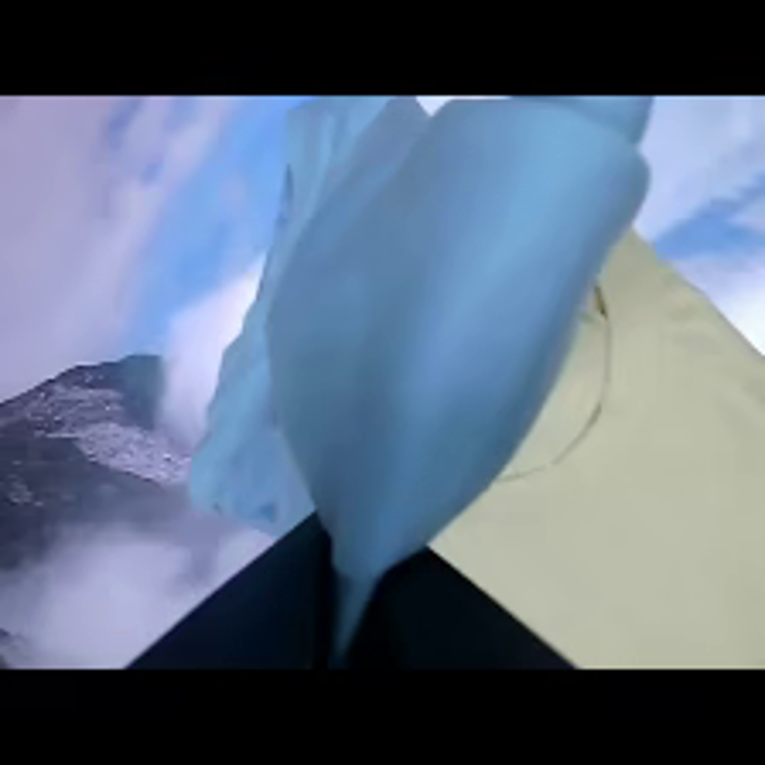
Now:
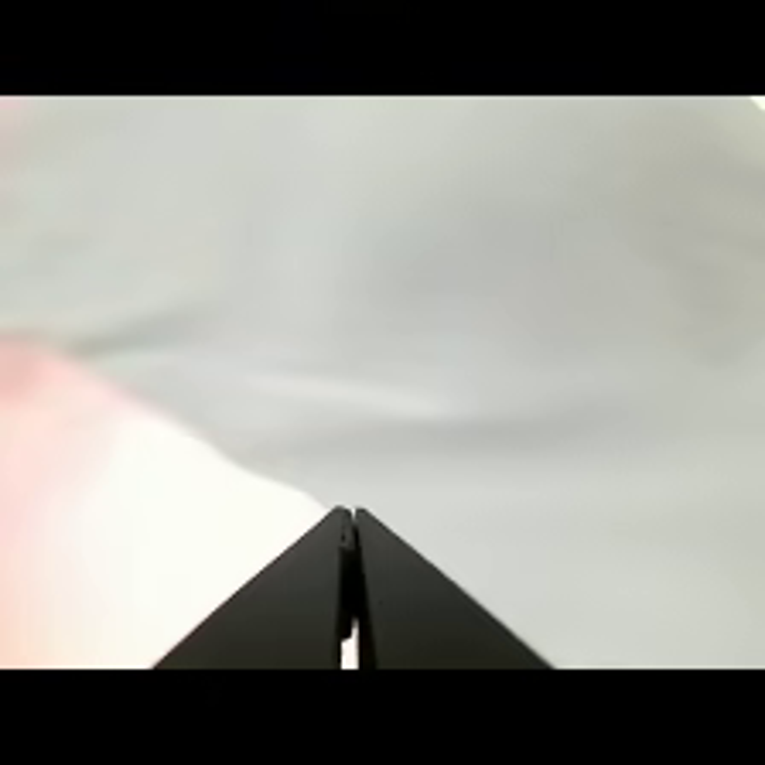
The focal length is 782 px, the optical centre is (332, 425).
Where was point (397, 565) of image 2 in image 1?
on the gripper
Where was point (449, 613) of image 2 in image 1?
on the gripper
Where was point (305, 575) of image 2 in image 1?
on the gripper
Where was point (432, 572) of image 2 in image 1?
on the gripper
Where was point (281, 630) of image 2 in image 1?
on the gripper
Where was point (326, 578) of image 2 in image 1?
on the gripper
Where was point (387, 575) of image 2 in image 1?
on the gripper
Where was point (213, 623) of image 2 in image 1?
on the gripper
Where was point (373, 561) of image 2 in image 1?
on the gripper
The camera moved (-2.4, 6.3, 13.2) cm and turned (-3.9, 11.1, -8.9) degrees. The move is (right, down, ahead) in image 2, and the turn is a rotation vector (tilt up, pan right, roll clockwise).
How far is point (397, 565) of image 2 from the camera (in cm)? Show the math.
Match in image 1: it moves with the camera, so can't triangulate
Depth by eye ≈ 13.2 cm
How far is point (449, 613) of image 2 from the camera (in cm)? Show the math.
Match in image 1: it moves with the camera, so can't triangulate
Depth by eye ≈ 11.4 cm
